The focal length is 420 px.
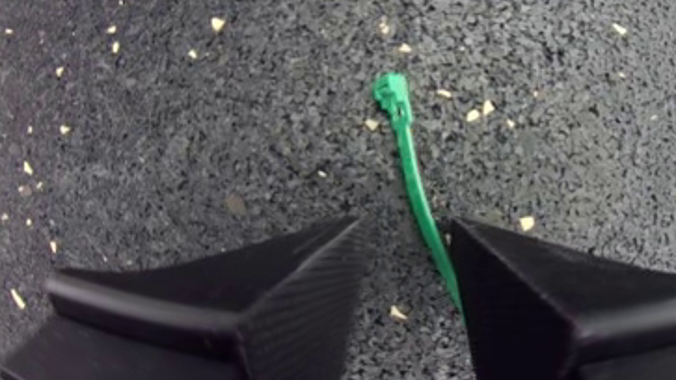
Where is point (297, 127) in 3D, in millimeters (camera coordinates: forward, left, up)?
(121, 12, 18)

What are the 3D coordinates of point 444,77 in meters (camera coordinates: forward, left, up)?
(0.116, -0.030, 0.032)

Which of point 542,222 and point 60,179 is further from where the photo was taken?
point 60,179

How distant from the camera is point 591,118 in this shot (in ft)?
0.361

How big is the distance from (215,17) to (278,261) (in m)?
0.093

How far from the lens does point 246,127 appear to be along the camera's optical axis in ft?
0.405

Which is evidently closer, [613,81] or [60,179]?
[613,81]

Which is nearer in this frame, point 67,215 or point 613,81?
point 613,81

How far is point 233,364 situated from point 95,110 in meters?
0.122

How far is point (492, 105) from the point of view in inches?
4.49

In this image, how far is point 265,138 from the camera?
123 millimetres

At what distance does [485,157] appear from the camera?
0.115m

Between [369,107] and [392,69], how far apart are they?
0.013 meters

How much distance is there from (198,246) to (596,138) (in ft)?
0.414

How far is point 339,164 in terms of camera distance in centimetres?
12.0

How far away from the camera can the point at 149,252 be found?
0.422ft

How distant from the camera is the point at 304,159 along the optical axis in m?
0.121

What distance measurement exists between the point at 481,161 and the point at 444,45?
0.036 metres

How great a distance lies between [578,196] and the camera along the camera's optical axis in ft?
0.365

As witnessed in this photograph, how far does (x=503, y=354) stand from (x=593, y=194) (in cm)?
7.1

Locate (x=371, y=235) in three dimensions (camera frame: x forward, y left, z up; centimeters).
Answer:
(11.8, -0.9, -1.3)
